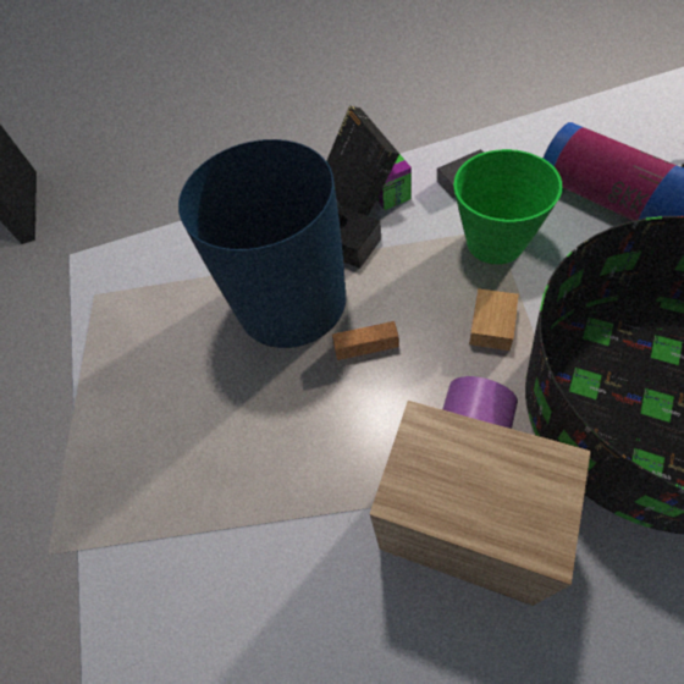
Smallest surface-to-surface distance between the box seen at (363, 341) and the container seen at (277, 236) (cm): 1.4 centimeters
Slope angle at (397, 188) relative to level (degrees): 90 deg
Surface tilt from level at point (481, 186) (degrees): 77 deg
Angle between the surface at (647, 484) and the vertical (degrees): 4 deg
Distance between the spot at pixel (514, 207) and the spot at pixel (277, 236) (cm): 24.0 centimeters
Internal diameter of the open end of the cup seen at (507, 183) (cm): 8.9 centimeters
